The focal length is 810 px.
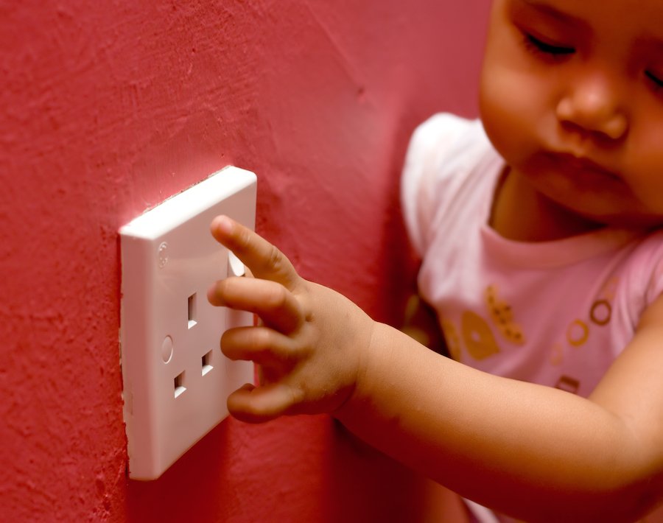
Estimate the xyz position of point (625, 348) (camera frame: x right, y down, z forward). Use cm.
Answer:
(20, 6, 54)

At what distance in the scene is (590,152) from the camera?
1.73 feet

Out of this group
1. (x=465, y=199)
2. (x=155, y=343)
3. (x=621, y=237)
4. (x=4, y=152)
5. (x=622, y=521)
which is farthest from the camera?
(x=465, y=199)

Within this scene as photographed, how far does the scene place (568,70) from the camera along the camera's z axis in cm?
52

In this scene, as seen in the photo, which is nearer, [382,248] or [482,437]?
[482,437]

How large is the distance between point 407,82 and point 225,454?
0.37 m

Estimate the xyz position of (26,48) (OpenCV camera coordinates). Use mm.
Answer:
(-108, -75, 288)

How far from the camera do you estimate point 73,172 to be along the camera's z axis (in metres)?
0.32

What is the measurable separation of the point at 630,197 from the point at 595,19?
0.13 meters

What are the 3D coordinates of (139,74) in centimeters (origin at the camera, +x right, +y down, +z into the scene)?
(-8, -8, 35)

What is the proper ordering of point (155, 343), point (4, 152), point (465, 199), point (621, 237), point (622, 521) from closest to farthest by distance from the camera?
point (4, 152) → point (155, 343) → point (622, 521) → point (621, 237) → point (465, 199)

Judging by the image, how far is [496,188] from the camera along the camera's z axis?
72 centimetres

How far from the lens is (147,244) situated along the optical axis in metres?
0.36

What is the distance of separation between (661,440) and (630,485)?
3cm

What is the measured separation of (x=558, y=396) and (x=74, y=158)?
29 cm

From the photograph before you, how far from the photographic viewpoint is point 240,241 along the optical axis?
36 centimetres

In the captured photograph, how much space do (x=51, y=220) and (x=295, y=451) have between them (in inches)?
12.5

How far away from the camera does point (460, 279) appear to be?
0.72 meters

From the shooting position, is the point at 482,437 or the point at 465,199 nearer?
the point at 482,437

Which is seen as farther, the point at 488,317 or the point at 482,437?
the point at 488,317

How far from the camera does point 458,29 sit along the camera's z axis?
782 mm

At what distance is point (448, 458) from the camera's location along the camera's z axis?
1.43ft

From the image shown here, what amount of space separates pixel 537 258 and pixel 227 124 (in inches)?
13.0
